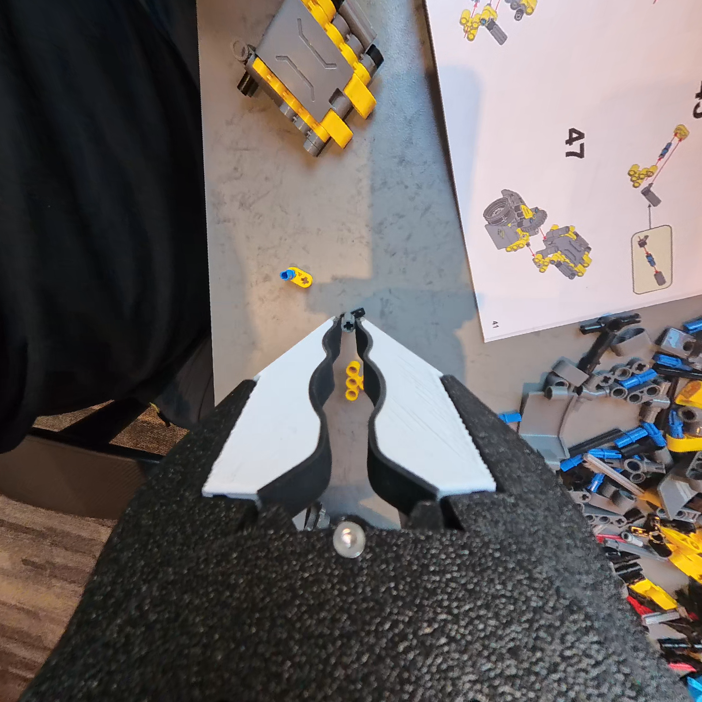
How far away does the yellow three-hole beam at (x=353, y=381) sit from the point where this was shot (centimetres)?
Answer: 18.4 centimetres
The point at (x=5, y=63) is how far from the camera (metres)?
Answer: 0.132 metres
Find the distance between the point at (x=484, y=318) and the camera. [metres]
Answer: 0.161 metres
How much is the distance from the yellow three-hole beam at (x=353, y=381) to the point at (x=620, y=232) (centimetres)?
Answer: 15.3 centimetres
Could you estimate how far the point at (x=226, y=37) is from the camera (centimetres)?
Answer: 14.0 centimetres
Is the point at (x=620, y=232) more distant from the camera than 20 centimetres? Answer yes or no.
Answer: no
